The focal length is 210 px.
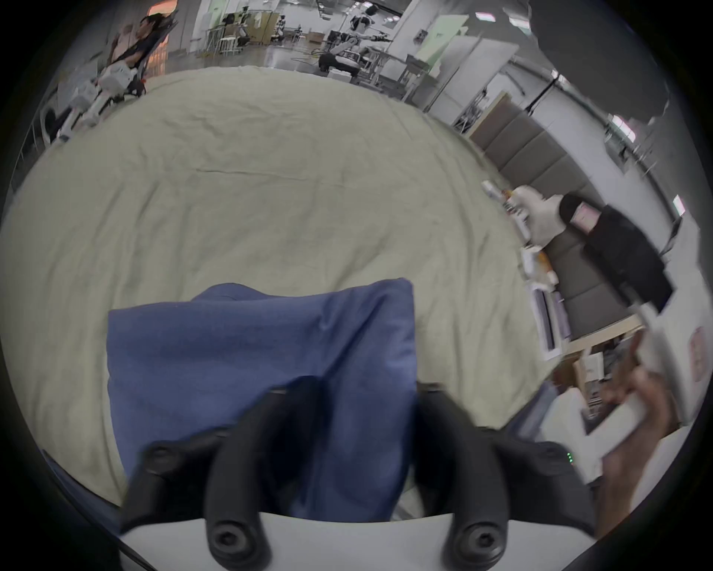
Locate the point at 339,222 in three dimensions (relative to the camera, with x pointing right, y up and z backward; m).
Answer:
(-0.020, 0.073, -0.234)

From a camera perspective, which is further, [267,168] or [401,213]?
[401,213]

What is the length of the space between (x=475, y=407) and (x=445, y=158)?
1.955 ft

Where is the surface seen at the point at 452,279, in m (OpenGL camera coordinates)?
(0.133, 0.009, -0.276)

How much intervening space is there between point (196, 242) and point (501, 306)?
43.8 centimetres

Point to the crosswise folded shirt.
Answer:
(261, 371)

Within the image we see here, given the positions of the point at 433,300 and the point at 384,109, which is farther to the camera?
the point at 384,109

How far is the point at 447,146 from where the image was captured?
576 millimetres

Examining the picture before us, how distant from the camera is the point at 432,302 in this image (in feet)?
0.794

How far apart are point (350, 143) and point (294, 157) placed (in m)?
0.131

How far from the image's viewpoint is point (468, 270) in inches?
11.96

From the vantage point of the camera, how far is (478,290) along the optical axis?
297 mm

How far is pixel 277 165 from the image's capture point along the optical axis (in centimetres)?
23.5

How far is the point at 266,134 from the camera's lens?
25.7 centimetres

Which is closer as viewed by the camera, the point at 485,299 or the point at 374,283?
the point at 374,283

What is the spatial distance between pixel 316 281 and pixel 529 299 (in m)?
0.486

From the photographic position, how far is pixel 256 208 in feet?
0.649

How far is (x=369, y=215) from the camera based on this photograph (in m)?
0.259
